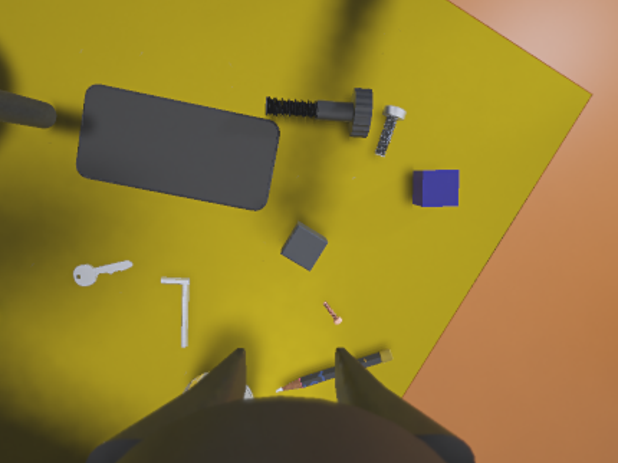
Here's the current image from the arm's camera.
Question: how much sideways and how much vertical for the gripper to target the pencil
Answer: 2.9 centimeters to the right / 12.1 centimeters down

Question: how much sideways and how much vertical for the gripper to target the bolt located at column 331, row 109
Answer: 2.8 centimeters to the right / 10.4 centimeters up

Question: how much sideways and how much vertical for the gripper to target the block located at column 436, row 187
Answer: 11.3 centimeters to the right / 4.4 centimeters up

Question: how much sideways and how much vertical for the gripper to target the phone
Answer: 9.8 centimeters to the left / 7.6 centimeters up

